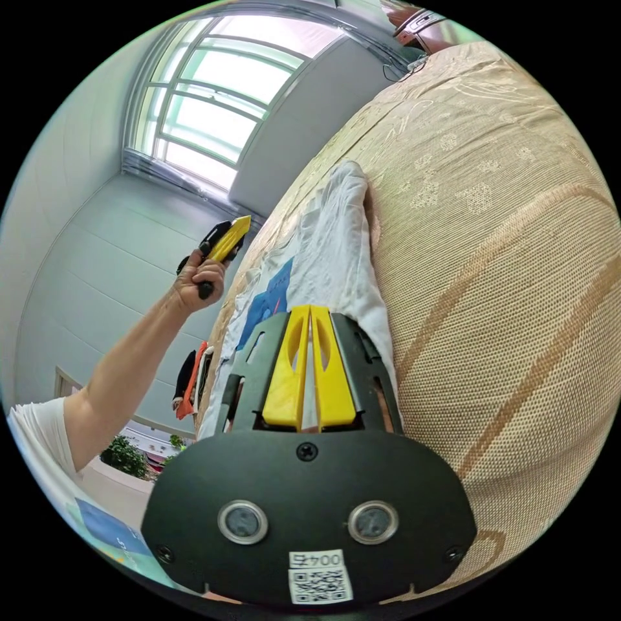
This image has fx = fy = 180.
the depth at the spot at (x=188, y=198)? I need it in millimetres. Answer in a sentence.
The distance from the camera to the spot at (x=188, y=198) is 2372 millimetres.
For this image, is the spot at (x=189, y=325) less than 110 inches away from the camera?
yes
